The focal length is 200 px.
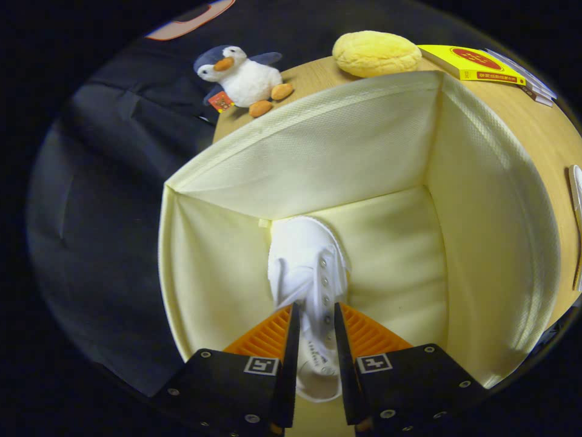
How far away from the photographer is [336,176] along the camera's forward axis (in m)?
0.151

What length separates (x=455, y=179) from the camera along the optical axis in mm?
100

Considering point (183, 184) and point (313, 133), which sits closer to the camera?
point (313, 133)

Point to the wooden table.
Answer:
[549,145]

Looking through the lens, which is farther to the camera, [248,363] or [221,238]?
[221,238]

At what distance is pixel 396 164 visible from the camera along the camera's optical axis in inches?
5.43

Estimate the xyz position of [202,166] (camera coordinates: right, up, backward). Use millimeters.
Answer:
(-56, 38, -114)

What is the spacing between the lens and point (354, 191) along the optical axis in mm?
186

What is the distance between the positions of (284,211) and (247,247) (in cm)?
5.9

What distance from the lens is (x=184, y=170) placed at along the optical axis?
11.4 cm

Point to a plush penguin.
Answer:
(243, 76)

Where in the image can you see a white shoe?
(307, 267)

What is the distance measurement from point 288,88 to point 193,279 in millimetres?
405

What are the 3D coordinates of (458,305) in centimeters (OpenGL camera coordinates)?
(15.7, -9.5, -12.1)

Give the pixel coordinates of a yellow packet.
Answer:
(473, 64)

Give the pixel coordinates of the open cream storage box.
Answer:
(488, 243)

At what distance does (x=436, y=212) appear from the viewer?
17.2 centimetres

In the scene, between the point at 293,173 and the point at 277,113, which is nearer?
the point at 277,113

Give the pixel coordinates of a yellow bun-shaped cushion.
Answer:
(376, 53)

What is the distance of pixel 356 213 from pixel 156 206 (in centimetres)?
71.1

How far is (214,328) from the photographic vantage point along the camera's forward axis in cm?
12.5

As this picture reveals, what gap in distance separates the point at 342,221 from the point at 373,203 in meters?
0.043

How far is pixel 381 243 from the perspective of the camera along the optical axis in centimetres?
20.1
